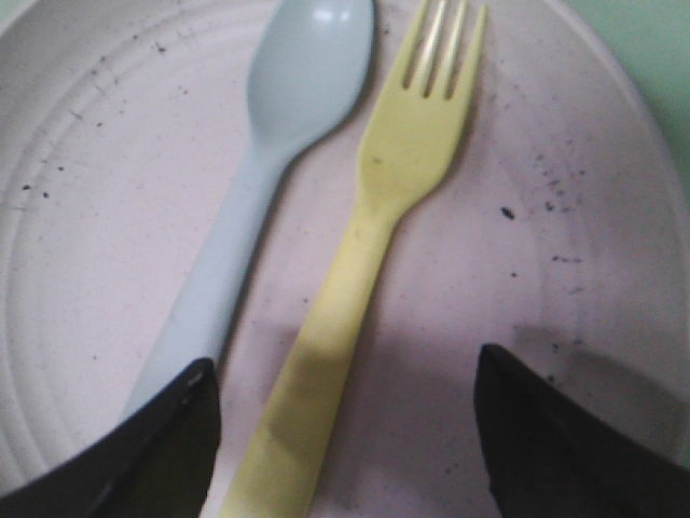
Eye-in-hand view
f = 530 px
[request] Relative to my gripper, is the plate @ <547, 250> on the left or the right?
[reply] right
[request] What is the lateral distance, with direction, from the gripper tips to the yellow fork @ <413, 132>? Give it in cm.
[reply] right by 1.6cm
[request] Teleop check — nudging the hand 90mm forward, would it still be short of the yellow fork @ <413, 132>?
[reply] no
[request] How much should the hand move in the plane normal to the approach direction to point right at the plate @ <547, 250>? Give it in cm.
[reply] right by 5.0cm / up by 2.2cm
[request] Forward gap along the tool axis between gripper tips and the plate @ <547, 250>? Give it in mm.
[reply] 31mm
